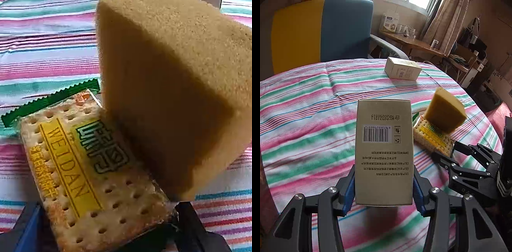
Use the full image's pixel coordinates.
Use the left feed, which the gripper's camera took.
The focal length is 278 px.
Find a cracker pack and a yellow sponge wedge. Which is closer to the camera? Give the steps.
Cracker pack: at (94, 175), depth ≈ 11.9 cm
Yellow sponge wedge: at (180, 93), depth ≈ 9.0 cm
Depths: 9.0 < 11.9
Closer to the camera: yellow sponge wedge
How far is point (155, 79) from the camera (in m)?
0.098
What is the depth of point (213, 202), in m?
0.127
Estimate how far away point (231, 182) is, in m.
0.134
